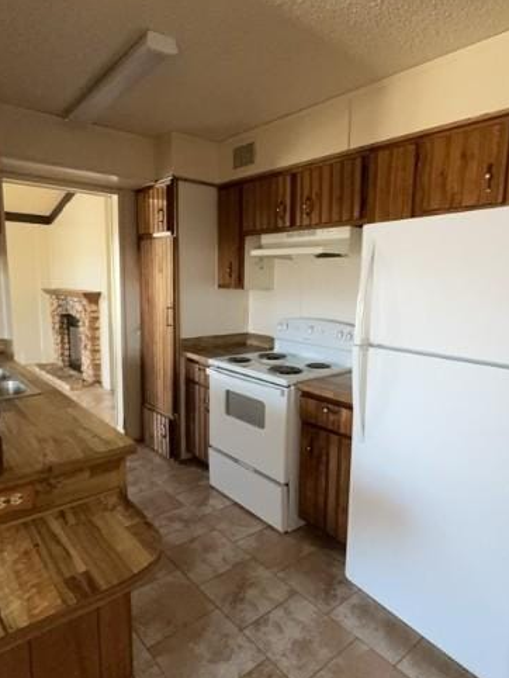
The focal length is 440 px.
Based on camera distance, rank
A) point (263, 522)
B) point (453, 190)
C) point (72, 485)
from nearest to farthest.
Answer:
point (72, 485), point (453, 190), point (263, 522)

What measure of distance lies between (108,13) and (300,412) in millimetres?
2100

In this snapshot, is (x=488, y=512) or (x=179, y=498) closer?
(x=488, y=512)

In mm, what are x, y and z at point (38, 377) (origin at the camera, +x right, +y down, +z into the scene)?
(-1240, 228, 2557)

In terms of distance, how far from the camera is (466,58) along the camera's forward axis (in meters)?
2.05

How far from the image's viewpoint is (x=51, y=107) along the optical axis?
116 inches

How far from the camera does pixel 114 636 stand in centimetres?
157

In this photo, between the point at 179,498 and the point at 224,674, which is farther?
the point at 179,498

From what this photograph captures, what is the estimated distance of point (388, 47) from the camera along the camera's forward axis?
208 cm

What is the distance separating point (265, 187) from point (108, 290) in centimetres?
232

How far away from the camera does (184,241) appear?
3.41 m

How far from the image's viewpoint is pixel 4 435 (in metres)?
1.65

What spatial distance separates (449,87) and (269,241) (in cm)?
139

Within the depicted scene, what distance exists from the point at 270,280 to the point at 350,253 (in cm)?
94

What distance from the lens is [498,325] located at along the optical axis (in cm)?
145

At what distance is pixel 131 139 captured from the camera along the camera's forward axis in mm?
3406

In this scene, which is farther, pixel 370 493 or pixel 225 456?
pixel 225 456

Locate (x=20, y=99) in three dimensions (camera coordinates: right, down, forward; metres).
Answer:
(-1.47, -1.50, 2.82)

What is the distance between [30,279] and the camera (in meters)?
6.75

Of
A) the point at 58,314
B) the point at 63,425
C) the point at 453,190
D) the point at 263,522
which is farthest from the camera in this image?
the point at 58,314

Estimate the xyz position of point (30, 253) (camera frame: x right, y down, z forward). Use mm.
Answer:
(-3373, -1270, 6728)

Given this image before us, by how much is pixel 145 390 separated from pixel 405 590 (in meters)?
2.65

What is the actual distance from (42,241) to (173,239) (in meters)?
4.39
